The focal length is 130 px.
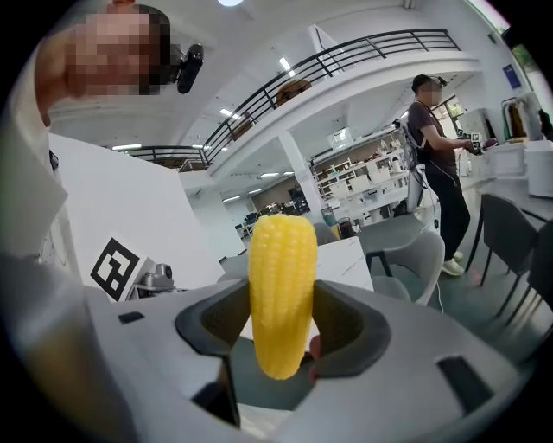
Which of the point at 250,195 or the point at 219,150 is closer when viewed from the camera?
the point at 219,150

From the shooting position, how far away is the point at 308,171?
2.337m

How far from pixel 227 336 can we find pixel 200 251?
4.692 ft

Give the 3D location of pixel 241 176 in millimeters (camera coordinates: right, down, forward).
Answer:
(-1362, -1508, 4418)

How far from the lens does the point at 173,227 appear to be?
1.049 metres

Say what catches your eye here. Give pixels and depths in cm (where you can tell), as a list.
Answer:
- person [439, 168]
- yellow corn cob [281, 289]: 9.5 cm

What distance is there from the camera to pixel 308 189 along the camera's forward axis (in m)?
2.433

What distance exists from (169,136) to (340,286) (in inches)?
178.83

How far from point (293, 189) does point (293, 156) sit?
10.649ft

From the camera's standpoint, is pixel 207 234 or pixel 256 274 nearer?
pixel 256 274

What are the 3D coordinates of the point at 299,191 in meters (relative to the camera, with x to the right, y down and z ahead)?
(0.858, -1.182, 5.637)

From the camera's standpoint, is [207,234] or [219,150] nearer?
[219,150]

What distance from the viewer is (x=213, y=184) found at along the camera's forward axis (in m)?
3.480

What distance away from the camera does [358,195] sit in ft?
7.609

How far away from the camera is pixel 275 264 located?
0.314ft

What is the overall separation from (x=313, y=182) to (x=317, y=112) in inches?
50.70

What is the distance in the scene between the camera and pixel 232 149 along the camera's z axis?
279.1cm

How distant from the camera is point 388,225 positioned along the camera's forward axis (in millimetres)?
1922
